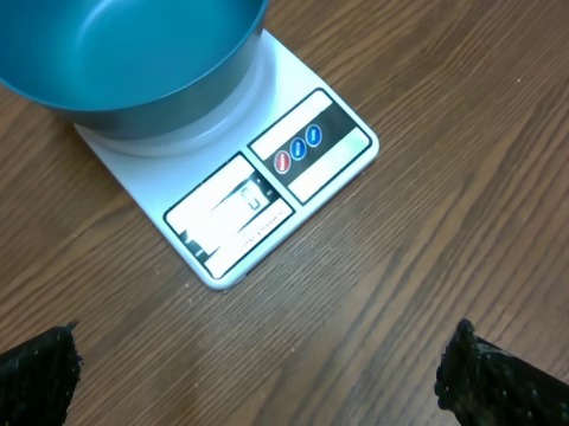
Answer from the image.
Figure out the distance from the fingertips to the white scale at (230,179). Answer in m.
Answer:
0.170 m
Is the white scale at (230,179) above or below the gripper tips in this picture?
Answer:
above
